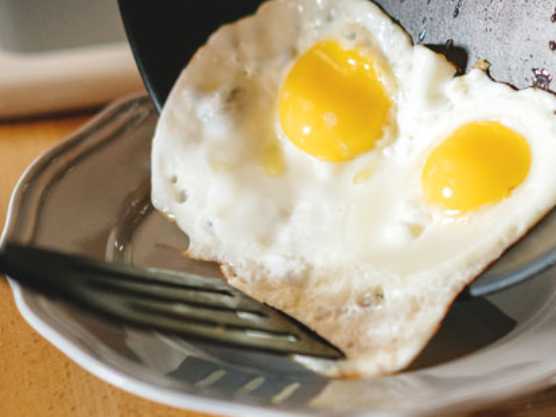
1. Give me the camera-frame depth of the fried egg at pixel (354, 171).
72.3 cm
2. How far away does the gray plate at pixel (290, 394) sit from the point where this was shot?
65.3 cm
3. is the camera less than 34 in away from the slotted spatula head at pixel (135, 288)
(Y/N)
Y
